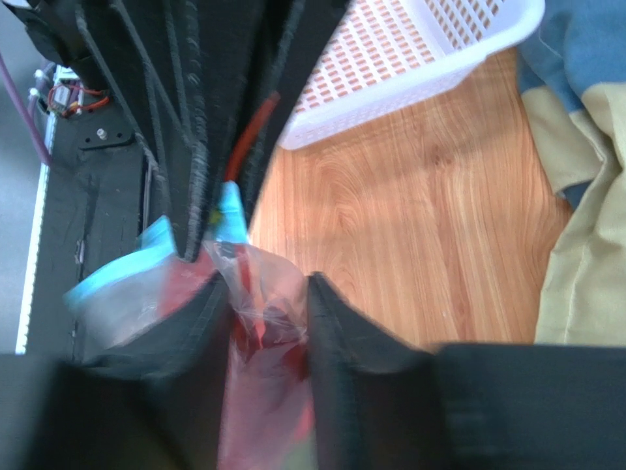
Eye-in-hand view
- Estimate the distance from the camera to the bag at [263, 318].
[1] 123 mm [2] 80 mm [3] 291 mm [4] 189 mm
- 1
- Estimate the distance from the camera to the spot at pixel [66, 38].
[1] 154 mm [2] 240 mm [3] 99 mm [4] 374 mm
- 4
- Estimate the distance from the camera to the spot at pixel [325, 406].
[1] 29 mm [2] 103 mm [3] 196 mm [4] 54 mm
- 2
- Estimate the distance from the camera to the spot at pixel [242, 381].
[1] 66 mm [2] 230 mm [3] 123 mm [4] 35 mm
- 3
